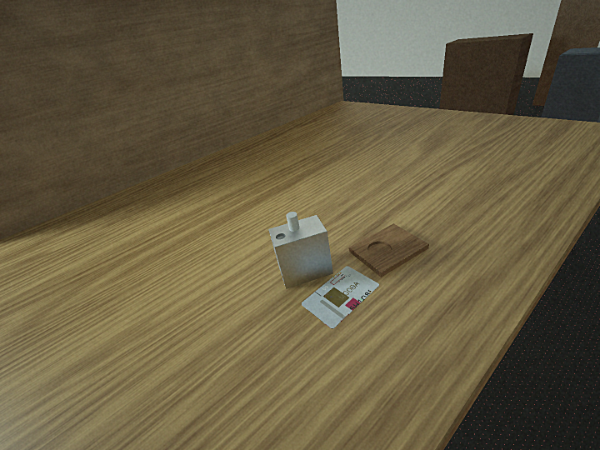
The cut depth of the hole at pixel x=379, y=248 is 5 mm.
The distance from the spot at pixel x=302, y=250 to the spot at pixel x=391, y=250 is 133 mm.
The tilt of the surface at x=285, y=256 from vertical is 0 degrees.
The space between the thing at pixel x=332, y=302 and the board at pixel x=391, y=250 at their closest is 11 mm.
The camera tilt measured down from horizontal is 35 degrees.
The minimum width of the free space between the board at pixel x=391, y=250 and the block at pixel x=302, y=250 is 37 mm.
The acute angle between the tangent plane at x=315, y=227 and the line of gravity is 90 degrees.
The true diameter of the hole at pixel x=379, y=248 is 33 mm.
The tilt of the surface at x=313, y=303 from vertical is 90 degrees.
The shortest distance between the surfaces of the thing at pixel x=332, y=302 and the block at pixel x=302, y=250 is 5 mm.
